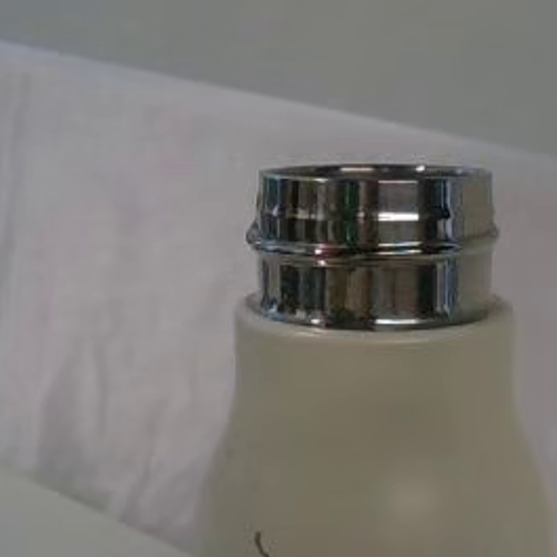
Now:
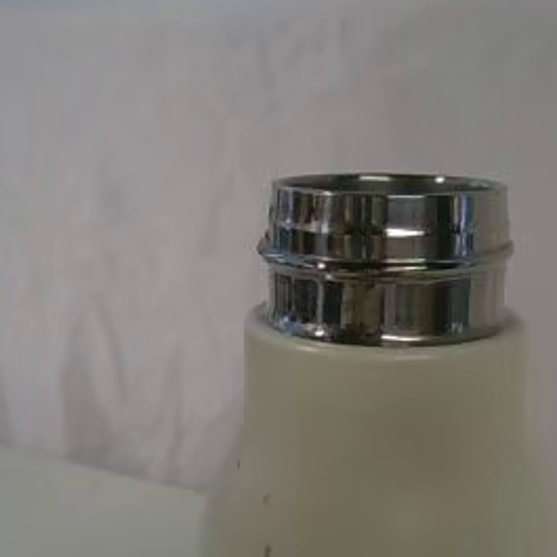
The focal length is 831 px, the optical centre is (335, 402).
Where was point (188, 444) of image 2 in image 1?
[152, 488]
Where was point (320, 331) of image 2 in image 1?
moved
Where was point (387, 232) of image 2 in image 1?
moved
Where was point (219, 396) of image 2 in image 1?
[190, 451]
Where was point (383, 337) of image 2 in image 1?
moved
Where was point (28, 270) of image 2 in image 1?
[37, 298]
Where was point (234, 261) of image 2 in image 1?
[229, 336]
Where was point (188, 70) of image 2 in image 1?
[223, 162]
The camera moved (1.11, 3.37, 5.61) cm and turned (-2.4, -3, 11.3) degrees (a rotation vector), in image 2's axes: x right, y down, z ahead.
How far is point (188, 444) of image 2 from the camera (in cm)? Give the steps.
Match in image 1: (152, 488)
Lens distortion: small
With the camera's turn undone = (152, 488) rotated by (2.4, 3, -11.3) degrees = (214, 482)
Parallax in y = 482 - 444 = 38 px
Pixels from centre = 482 - 402 = 80 px
Depth = (focal length * move down - pixels from centre * move ahead) / parallax = (831 * 3.37 - 80 * 5.61) / 38 = (2800.47 - 448.8) / 38 = 2351.67 / 38 = 61.9 cm
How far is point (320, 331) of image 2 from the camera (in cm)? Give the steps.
Match in image 1: it moved, so can't triangulate
Depth by eye: about 12.5 cm
